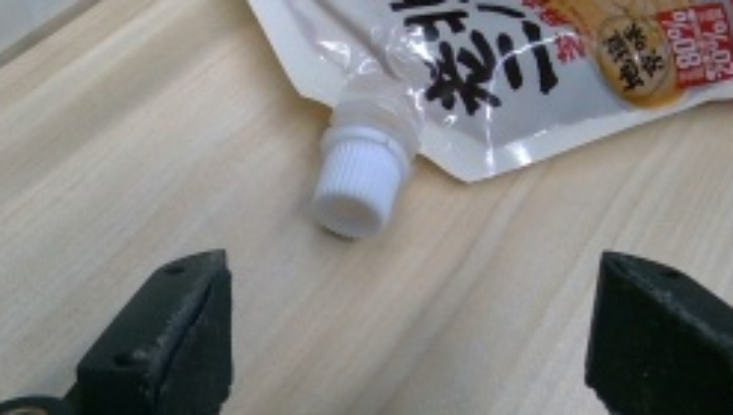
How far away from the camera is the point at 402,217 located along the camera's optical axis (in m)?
0.158

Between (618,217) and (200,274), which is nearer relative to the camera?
(200,274)

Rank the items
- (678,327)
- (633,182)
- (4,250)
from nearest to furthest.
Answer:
(678,327) < (4,250) < (633,182)

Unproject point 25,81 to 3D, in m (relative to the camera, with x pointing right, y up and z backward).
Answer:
(-0.082, 0.030, -0.155)

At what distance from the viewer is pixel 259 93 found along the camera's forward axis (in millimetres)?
168

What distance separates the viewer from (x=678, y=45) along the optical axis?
0.616ft

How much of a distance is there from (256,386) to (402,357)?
0.032 metres

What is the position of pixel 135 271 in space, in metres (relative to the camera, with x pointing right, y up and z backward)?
(-0.050, -0.014, -0.137)

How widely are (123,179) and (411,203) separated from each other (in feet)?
0.224

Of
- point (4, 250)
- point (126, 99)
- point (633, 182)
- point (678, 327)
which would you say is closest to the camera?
point (678, 327)

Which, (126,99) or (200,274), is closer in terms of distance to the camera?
(200,274)

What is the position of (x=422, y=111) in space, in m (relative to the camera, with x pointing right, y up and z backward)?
(0.014, 0.024, -0.163)

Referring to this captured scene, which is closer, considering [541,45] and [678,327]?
[678,327]

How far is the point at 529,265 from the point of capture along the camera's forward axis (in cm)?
15.8

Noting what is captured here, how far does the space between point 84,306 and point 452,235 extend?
8.5 centimetres

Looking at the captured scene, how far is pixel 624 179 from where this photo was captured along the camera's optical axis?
0.587 feet

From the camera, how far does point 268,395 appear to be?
0.427ft

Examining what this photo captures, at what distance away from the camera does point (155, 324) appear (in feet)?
0.246

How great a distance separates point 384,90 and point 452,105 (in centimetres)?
1.9

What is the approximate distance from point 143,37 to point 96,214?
0.053m

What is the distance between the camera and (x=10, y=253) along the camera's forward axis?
0.134 meters

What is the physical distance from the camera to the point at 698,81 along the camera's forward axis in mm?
190

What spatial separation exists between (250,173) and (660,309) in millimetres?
100
